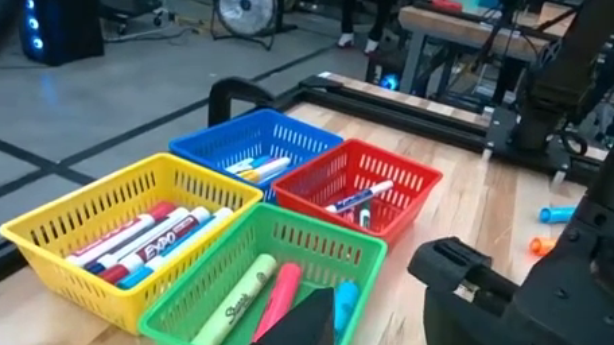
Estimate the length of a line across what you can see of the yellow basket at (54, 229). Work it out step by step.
Real span ≈ 14.8 cm
Edges: (56, 293), (179, 159)
Apparent span = √((179 - 56)² + (293 - 159)²) = 182 px
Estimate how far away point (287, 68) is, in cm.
377.8
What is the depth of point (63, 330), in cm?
29.5
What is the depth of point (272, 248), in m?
0.366
